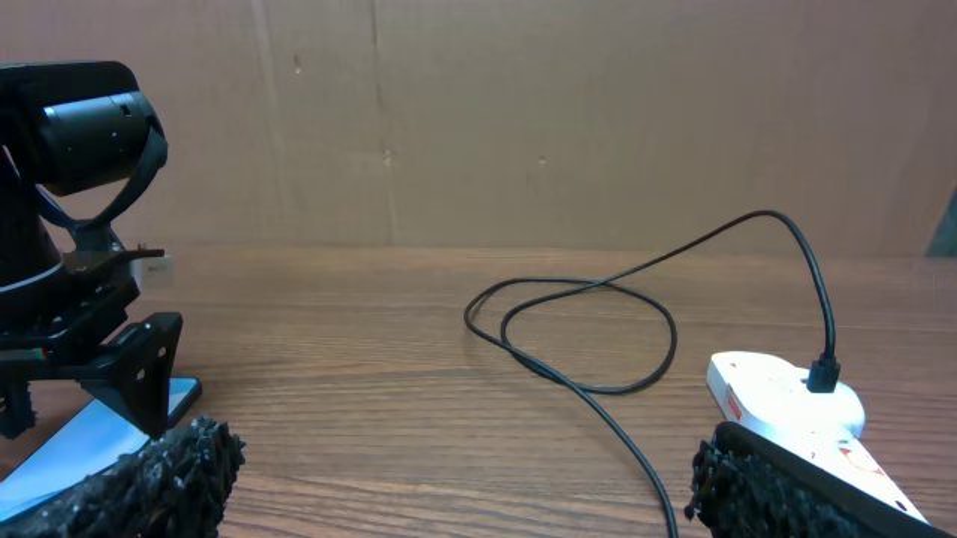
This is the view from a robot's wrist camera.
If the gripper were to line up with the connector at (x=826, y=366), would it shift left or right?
Right

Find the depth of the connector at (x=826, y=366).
About 0.281 m

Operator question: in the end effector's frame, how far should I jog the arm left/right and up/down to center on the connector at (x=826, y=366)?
0.205 m to the right; 0.098 m down

